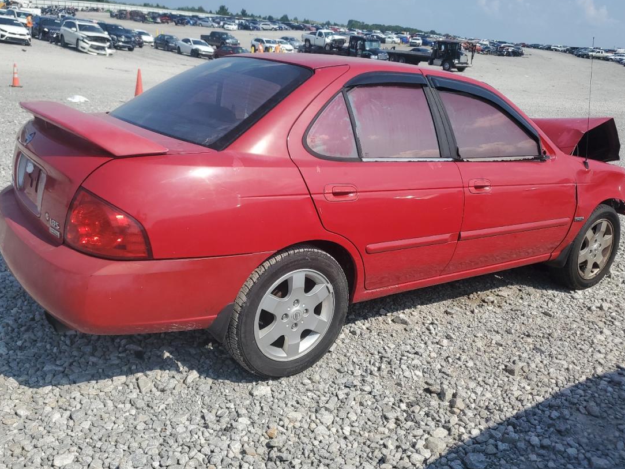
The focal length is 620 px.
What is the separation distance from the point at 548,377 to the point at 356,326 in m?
1.22

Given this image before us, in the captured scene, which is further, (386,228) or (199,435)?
(386,228)

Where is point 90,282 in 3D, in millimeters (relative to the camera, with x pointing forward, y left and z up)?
(2692, 966, -210)

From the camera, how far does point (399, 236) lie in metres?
3.60

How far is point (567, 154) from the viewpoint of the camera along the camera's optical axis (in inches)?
194

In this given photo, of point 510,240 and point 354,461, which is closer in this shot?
point 354,461

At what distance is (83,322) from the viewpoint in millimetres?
2761

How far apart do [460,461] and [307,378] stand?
960 mm

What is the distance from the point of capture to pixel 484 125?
13.6 ft

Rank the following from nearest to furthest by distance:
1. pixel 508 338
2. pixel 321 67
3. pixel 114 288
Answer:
pixel 114 288 < pixel 321 67 < pixel 508 338

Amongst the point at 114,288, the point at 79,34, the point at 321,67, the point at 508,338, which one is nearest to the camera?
the point at 114,288

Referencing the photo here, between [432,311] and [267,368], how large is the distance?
163 centimetres

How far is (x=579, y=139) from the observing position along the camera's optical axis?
16.9 ft

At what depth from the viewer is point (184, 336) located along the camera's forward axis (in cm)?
379

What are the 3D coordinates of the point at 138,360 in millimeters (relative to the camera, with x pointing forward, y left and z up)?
(3491, 979, -708)

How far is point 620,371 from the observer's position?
386 cm

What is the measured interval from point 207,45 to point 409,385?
42223 mm

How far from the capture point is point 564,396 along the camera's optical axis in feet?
11.6

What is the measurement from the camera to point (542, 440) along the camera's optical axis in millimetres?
3095

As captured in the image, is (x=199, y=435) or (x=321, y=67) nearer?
(x=199, y=435)

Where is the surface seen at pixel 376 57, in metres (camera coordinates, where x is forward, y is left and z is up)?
(40.02, -4.11, 11.43)

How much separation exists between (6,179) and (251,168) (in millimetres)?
4725

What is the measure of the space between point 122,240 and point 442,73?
2445mm
